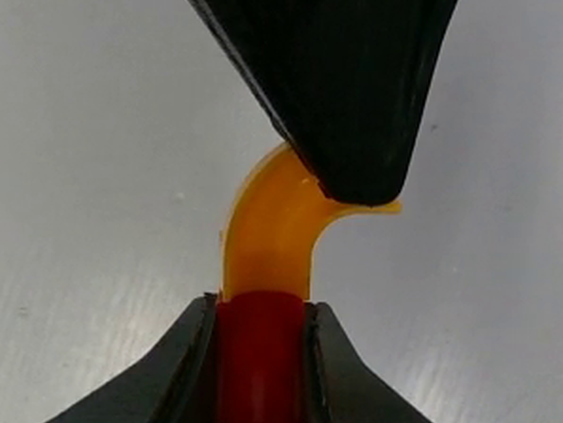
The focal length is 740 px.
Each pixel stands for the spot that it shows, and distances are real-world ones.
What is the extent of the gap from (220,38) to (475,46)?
190 millimetres

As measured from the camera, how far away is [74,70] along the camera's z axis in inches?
10.91

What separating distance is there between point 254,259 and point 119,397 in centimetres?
4.2

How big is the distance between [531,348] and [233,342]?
0.193 m

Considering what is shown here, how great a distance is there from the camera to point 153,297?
27.6 centimetres

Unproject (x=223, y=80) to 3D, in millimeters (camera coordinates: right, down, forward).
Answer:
(-21, -49, 277)

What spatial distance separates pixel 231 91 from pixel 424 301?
107mm

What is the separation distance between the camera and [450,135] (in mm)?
278

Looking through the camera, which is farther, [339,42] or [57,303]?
[57,303]

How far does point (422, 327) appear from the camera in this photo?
0.277 meters

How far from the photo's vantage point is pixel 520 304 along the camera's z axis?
27.7 cm

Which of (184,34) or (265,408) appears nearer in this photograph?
(265,408)

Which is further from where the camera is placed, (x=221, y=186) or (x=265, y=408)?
(x=221, y=186)

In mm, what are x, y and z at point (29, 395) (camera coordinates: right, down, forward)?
(-94, 69, 275)

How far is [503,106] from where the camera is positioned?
0.912 feet

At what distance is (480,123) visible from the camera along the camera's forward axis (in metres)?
0.278

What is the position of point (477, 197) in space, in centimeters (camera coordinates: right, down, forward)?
(7.4, -0.5, 27.8)

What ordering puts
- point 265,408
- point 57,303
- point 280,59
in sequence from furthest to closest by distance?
point 57,303 → point 280,59 → point 265,408

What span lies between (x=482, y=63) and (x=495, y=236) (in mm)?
66

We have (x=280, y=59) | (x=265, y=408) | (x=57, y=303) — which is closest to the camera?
(x=265, y=408)

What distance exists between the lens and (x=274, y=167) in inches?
5.11

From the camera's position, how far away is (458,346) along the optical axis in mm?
277
